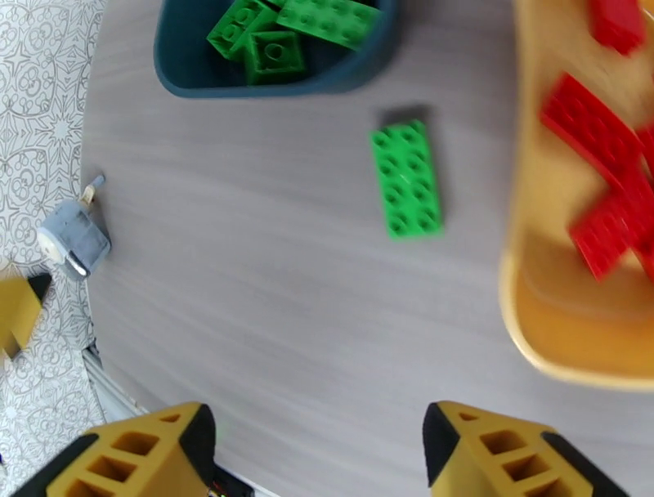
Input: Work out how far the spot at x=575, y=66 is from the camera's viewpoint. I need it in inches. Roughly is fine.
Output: 5
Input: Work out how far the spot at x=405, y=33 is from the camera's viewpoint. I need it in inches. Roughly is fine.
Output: 7
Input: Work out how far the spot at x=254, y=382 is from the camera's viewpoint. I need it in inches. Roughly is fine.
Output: 12
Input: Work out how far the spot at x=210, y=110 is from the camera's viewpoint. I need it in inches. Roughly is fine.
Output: 10
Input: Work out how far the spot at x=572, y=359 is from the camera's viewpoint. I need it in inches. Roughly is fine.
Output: 5
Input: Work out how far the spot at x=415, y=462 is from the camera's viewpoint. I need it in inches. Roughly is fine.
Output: 10
